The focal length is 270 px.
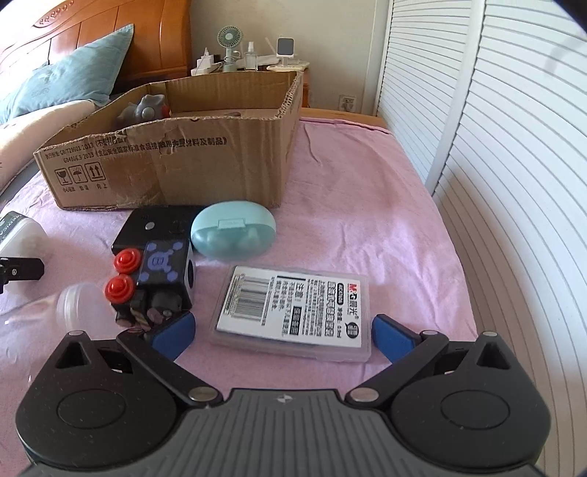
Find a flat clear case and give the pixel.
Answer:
(293, 312)

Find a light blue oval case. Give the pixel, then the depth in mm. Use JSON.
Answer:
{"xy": [232, 235], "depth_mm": 175}

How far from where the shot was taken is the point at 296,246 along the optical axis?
195mm

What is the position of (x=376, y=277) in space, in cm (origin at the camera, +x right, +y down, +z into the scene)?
(6.0, 1.7, 17.6)

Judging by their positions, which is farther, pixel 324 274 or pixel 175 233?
pixel 175 233

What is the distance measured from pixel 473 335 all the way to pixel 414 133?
776 millimetres

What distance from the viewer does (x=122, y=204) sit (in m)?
0.214

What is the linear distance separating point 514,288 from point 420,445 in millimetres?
389

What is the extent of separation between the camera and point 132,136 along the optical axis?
16.6 centimetres

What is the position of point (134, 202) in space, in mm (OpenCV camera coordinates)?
(-134, -44, 212)

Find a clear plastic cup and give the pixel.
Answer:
(73, 304)

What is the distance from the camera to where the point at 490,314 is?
1.107ft

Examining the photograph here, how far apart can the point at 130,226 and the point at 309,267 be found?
14.5 centimetres

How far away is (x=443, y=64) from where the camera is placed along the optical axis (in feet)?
1.583

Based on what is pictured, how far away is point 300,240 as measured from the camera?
19.8 centimetres

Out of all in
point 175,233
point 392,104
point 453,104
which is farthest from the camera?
point 392,104

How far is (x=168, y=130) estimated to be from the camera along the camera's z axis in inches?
6.44

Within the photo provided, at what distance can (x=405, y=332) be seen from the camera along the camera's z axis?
96 mm

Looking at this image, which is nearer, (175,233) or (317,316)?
(317,316)

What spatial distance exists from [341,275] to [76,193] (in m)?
0.254
